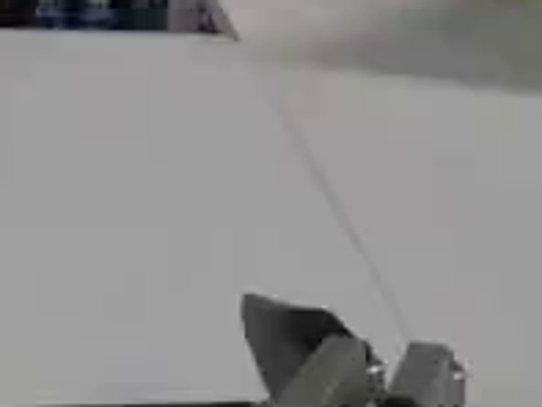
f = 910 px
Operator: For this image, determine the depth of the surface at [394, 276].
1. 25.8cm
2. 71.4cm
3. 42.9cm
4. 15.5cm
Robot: 3.
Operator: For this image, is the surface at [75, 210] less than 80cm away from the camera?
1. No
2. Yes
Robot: 2.
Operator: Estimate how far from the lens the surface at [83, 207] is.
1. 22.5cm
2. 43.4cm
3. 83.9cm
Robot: 2.
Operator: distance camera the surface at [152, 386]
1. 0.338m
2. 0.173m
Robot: 1.
